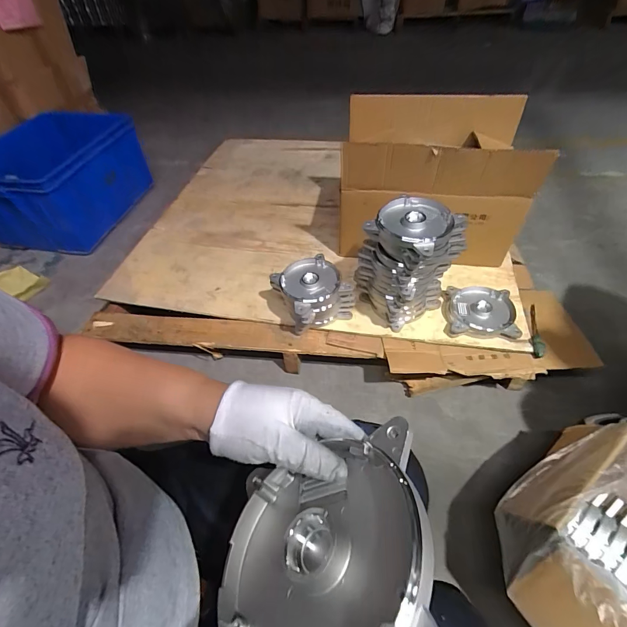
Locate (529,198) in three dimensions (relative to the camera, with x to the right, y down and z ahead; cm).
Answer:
(47.1, -25.2, 77.8)

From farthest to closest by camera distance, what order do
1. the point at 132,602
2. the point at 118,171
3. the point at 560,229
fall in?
1. the point at 118,171
2. the point at 560,229
3. the point at 132,602

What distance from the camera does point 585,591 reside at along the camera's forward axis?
424 millimetres

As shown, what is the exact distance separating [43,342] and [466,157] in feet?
2.477

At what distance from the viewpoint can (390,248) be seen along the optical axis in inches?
26.35

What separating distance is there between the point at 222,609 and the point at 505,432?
2.336 feet

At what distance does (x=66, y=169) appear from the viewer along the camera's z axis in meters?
1.072

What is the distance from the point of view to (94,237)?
124.8 centimetres

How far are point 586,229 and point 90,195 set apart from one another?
1.678 metres

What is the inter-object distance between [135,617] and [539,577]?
19.01 inches

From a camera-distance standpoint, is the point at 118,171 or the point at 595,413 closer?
the point at 595,413

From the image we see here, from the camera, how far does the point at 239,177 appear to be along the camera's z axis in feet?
4.232

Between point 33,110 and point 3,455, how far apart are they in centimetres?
165.5

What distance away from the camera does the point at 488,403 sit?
0.800 m

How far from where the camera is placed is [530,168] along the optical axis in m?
0.712

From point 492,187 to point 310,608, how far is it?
2.662ft

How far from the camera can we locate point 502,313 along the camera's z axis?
0.780 metres

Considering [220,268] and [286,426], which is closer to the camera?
[286,426]

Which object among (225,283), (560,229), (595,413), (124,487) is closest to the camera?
(124,487)

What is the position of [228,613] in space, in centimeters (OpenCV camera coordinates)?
(-5.2, 18.5, 22.0)

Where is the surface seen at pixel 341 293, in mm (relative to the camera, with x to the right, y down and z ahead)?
(61, -44, 778)

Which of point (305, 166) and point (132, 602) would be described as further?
point (305, 166)

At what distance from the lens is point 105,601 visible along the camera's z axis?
0.229 meters
